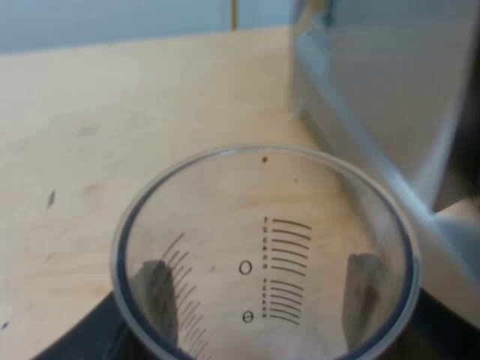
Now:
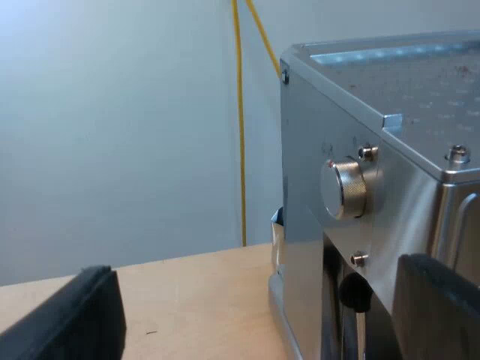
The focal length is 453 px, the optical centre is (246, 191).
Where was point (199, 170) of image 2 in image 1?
out of view
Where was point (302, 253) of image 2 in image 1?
out of view
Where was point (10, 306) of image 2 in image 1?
out of view
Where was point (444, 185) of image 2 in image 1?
out of view
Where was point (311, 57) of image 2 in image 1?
out of view
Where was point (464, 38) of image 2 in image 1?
out of view
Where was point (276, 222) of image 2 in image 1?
out of view
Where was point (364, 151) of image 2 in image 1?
out of view
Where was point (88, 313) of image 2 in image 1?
on the gripper
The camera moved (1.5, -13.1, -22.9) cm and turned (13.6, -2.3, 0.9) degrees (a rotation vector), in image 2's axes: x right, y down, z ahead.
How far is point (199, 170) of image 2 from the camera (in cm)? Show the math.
In image 1: out of view, so can't triangulate
Estimated depth ≈ 112.5 cm
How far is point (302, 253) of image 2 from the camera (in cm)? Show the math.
In image 1: out of view, so can't triangulate
Estimated depth ≈ 40.5 cm
